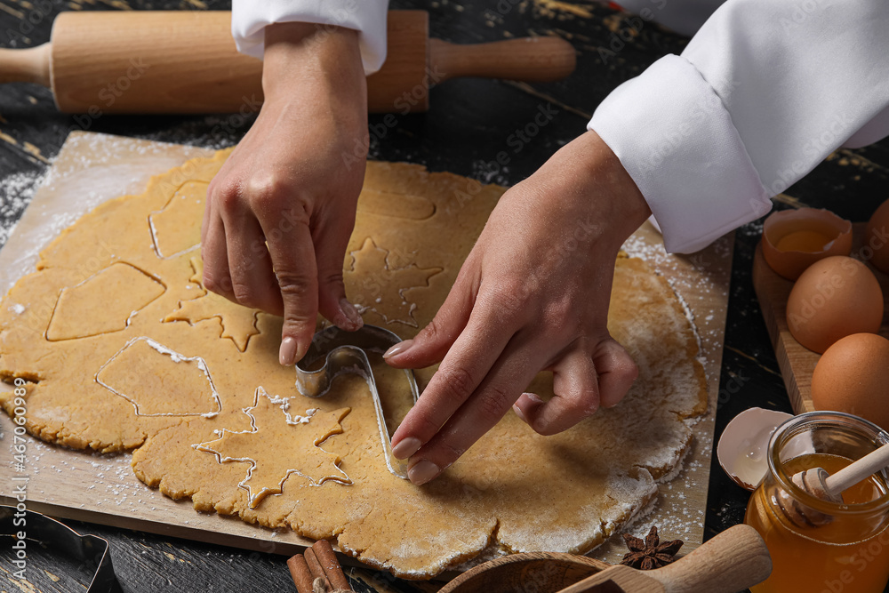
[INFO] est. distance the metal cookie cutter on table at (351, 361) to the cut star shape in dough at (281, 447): 6.5 cm
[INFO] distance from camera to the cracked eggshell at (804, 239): 69.0 cm
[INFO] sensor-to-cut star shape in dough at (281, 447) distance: 61.5 cm
